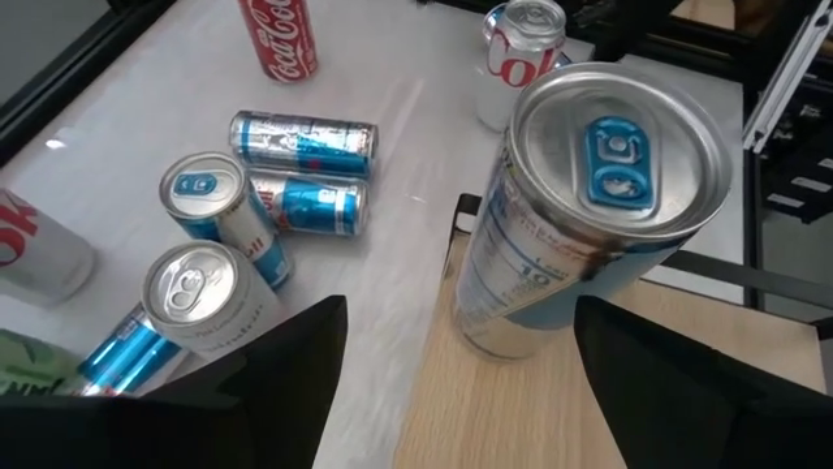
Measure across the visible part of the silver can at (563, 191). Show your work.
Physical size ≈ 5.5 cm
Endpoints: (510, 118), (629, 283)
Size in the image = sqrt((629 - 510)^2 + (283 - 118)^2) = 203 px
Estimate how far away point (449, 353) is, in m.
0.205
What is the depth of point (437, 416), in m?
0.192
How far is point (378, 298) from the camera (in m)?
0.372
